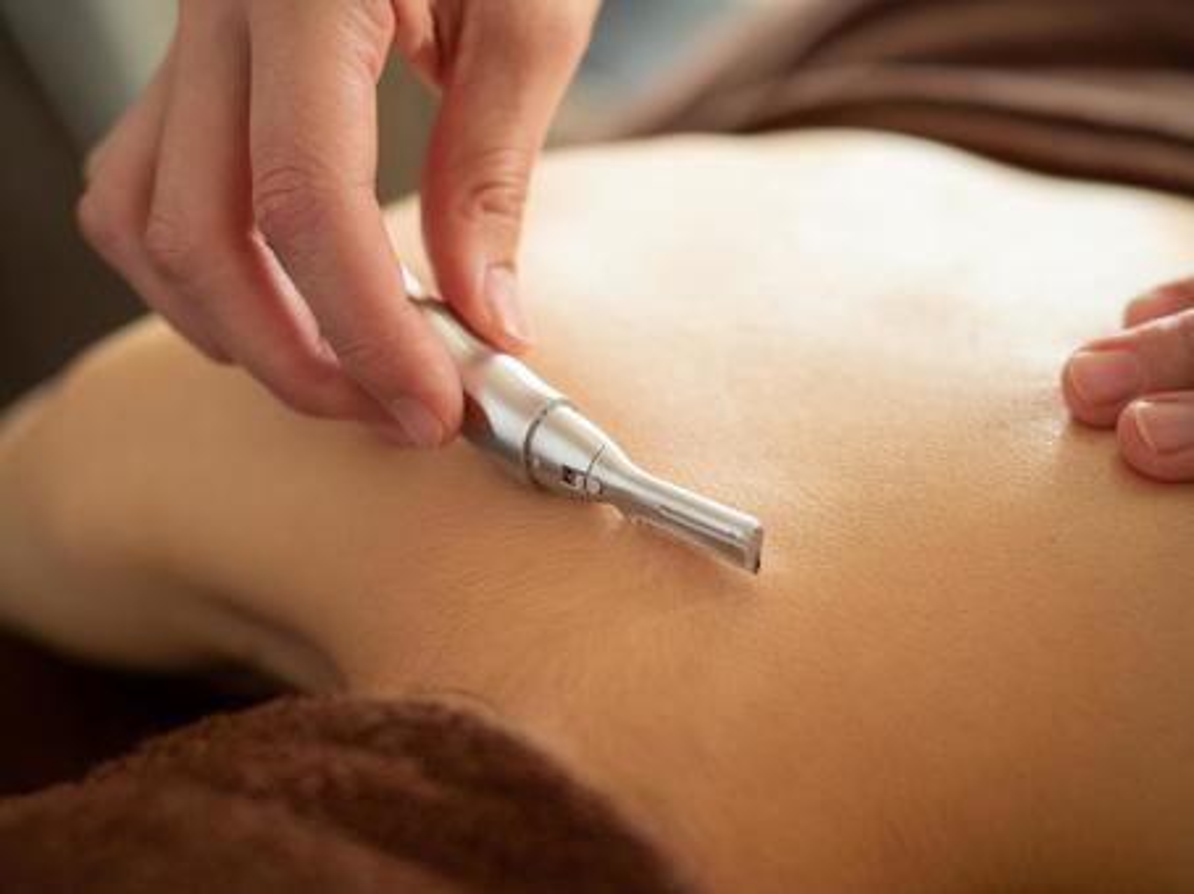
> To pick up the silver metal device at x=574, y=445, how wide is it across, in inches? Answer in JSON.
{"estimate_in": 0.5}
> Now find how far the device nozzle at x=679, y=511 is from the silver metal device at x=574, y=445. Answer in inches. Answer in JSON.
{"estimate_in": 0.9}
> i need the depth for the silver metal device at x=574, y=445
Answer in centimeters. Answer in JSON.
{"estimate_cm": 35.0}
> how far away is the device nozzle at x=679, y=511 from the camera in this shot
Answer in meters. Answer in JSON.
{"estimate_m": 0.340}
